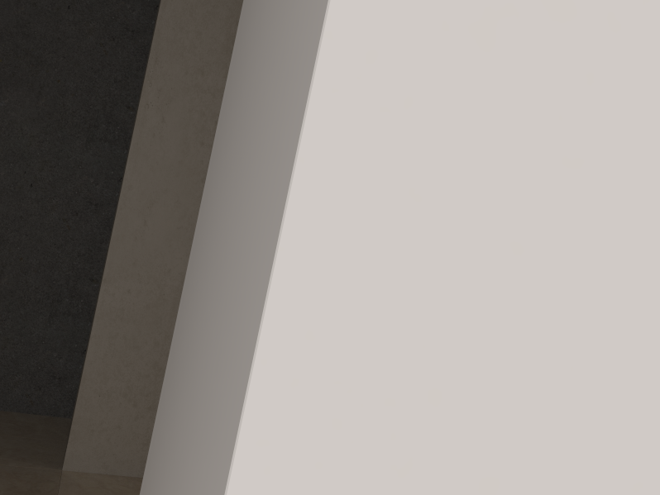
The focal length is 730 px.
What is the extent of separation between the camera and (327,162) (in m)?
0.61

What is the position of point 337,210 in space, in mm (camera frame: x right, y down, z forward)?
(7, -31, 613)

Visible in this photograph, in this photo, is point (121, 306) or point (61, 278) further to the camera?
point (61, 278)

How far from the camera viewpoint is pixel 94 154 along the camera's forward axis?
414 centimetres

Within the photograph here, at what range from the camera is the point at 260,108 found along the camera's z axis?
806 millimetres

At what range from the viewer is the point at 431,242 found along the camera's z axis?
0.64m

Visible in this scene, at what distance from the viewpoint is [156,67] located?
3426 mm

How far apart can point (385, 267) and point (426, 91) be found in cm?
16

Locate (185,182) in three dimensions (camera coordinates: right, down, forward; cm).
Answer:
(-69, -31, 350)

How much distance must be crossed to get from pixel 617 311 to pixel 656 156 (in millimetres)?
154

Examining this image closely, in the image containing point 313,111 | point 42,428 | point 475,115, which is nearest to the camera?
point 313,111

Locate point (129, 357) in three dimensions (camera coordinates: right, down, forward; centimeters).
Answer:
(-95, 52, 350)

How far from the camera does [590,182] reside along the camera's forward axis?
680 mm

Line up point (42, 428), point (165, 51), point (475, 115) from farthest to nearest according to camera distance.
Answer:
1. point (42, 428)
2. point (165, 51)
3. point (475, 115)

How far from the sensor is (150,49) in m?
3.41

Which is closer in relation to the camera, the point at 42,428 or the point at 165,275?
the point at 165,275

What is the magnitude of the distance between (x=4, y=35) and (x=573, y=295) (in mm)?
4006

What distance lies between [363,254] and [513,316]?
16 centimetres

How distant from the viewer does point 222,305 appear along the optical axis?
796 mm

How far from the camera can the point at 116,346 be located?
11.4 feet

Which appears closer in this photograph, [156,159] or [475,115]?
[475,115]

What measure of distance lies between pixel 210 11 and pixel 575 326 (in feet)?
10.3

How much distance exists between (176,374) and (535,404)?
543 mm
